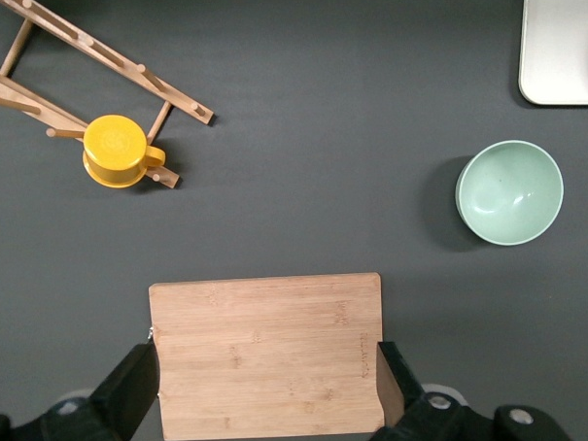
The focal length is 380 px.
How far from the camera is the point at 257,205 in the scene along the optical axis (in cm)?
53.5

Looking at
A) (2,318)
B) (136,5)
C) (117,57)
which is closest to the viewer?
(117,57)

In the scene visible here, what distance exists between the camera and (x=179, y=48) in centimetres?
51.7

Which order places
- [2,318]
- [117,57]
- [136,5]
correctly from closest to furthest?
[117,57] → [136,5] → [2,318]

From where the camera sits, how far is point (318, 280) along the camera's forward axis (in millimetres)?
530

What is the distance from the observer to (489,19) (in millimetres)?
514

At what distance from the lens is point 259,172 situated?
1.743 feet

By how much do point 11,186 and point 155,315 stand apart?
0.277 m

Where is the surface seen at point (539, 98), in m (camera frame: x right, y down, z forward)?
(0.337, -0.167, 0.515)

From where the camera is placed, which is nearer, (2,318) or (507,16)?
(507,16)

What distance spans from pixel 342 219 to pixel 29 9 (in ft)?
1.509

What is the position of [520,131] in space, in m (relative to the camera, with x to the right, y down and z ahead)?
(0.317, -0.124, 0.526)

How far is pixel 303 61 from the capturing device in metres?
0.519

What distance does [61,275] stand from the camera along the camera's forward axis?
0.543 meters

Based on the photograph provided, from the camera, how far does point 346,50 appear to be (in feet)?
1.698

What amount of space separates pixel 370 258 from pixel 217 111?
300mm

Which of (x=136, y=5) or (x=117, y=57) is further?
(x=136, y=5)

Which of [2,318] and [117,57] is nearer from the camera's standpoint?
[117,57]

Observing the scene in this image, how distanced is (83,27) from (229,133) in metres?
0.247

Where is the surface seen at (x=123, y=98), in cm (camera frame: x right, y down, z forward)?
(-23.8, -17.0, 52.3)

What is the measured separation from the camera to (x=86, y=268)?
1.779 feet

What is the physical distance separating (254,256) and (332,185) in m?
0.152

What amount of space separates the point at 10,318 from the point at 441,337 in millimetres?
638
